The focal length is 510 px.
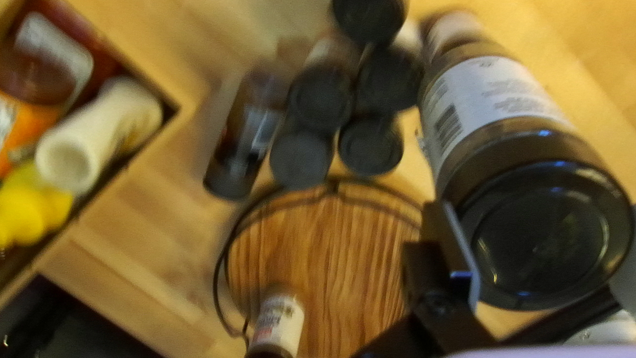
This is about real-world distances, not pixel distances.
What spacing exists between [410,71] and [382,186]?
0.538ft

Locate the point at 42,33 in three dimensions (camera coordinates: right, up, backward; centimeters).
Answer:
(-19.7, 10.4, -37.8)

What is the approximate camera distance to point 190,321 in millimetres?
593

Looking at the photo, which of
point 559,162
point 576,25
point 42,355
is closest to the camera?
point 559,162

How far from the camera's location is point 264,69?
17.12 inches

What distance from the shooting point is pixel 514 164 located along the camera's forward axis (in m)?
0.141

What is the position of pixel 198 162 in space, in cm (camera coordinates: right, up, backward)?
(-11.2, 1.6, -48.6)

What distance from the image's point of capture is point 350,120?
0.339 m

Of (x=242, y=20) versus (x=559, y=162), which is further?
(x=242, y=20)

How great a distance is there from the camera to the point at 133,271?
1.854 feet

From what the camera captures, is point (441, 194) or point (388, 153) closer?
point (441, 194)

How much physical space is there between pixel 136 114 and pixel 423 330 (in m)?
0.315

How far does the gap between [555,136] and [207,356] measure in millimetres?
562

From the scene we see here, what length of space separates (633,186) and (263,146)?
12.74 inches

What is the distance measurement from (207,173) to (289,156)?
133 millimetres

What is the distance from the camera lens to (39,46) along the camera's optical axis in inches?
14.99

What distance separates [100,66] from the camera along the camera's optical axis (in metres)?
0.391

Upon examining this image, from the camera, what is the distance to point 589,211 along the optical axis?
5.60 inches

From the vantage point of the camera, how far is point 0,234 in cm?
34.2

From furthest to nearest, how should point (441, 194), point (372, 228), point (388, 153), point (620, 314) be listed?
point (620, 314), point (372, 228), point (388, 153), point (441, 194)

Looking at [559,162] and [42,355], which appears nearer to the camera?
[559,162]

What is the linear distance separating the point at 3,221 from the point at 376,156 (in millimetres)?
252

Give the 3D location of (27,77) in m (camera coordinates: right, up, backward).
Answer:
(-0.193, 0.068, -0.350)
